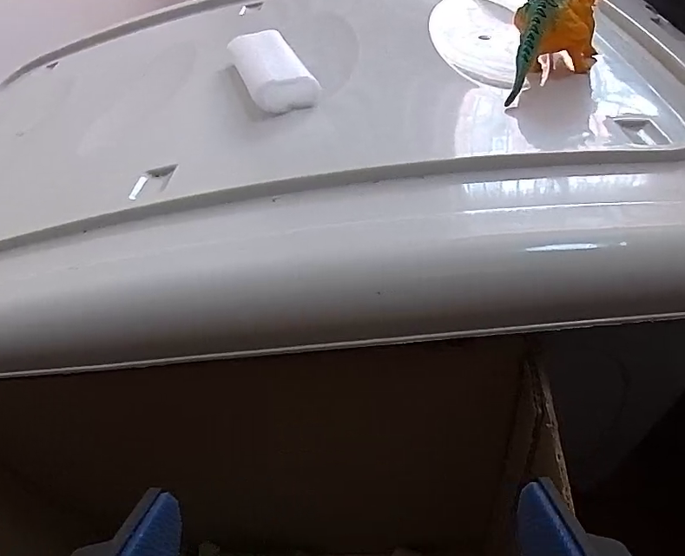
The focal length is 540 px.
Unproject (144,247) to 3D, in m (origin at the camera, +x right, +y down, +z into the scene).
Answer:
(-0.081, -0.014, 0.209)

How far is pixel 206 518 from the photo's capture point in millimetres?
355

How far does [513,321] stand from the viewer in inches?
6.47

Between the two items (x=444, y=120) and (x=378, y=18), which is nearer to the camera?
(x=444, y=120)

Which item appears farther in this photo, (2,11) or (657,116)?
(2,11)

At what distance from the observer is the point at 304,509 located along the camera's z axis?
333 millimetres

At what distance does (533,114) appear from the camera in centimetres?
23.0

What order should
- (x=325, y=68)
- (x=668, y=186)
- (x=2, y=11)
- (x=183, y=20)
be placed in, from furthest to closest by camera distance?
1. (x=2, y=11)
2. (x=183, y=20)
3. (x=325, y=68)
4. (x=668, y=186)

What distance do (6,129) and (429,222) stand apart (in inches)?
15.06

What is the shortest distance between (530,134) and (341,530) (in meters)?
0.30

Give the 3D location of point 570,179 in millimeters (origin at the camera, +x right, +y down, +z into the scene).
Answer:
(88, -40, 193)

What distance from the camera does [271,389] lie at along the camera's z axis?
0.23 metres

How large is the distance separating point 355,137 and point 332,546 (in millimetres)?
322

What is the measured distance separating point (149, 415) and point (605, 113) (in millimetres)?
268

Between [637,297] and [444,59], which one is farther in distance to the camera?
[444,59]

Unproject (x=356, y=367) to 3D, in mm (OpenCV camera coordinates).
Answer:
(6, 36, 214)

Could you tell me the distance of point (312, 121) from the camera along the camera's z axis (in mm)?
254

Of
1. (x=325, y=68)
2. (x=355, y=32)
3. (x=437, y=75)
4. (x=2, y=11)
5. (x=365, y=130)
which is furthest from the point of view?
(x=2, y=11)

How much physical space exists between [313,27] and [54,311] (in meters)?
0.29

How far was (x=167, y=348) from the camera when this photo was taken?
0.18 m

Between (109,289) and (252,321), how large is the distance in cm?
5.7

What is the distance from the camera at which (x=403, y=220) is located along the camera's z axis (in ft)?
0.59

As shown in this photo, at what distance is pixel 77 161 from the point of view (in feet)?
0.93
